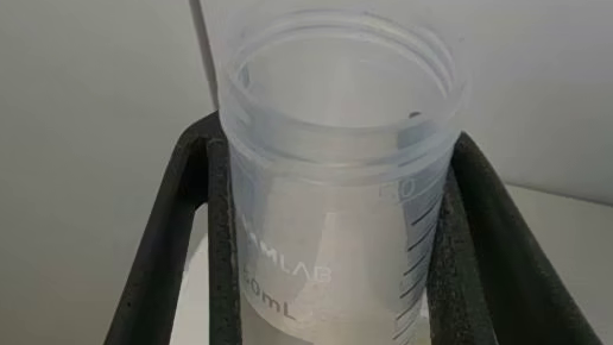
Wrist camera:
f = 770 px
depth from camera for the spot at pixel (159,165)
In cm, please. No need to be exact. 46
Could you estimate how far the spot at pixel (385,270) is from the camera, in cm? No need to be exact. 11
Give me the depth of the spot at pixel (473,192). In cm, please. No need to be exact. 11
camera to the spot at pixel (189,22) distance pls
In cm, please. No need to be exact. 35
If I drew a straight line from the spot at pixel (385,270) to the spot at pixel (189,22), how long would it be, in cm? No need to be exact. 26
Now find how far the spot at pixel (473,192) is from the spot at pixel (510,117). In cm, please. No need to be exact. 23
Which is farther from the spot the photo was taken from, the spot at pixel (362,229) or the spot at pixel (510,117)? spot at pixel (510,117)
What distance separates the spot at pixel (362,229) from the spot at pixel (159,165), in cm? No need to be exact. 37
